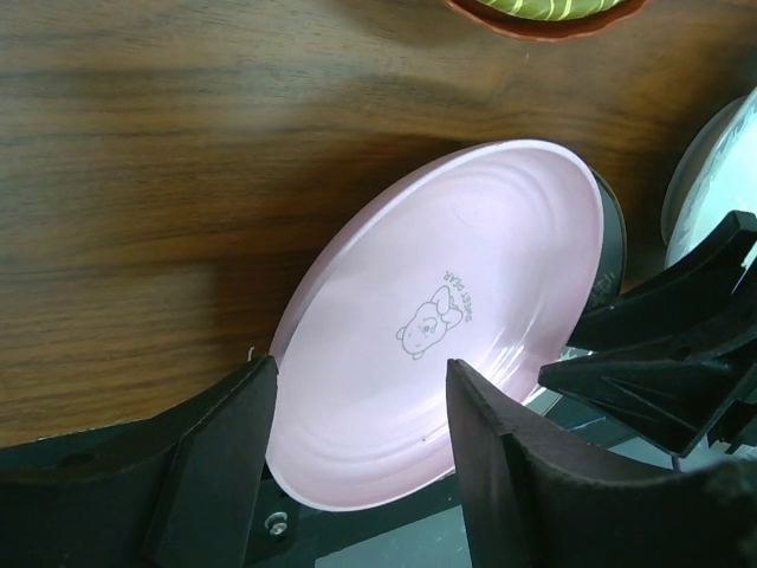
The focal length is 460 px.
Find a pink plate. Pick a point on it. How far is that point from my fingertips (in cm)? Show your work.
Where the fingertips would meet: at (360, 364), depth ≈ 14.8 cm
Pink plate: at (468, 263), depth ≈ 22.6 cm
Forward = object depth - fingertip depth = 22.6 - 14.8 = 7.8 cm
Right of the fingertips ≈ 4.9 cm
Down from the fingertips ≈ -3.6 cm
Distance = sqrt(forward^2 + right^2 + down^2) = sqrt(7.8^2 + 4.9^2 + (-3.6)^2) = 9.9 cm
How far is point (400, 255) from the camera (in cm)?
19.7
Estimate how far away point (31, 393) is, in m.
0.179
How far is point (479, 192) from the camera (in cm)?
20.0
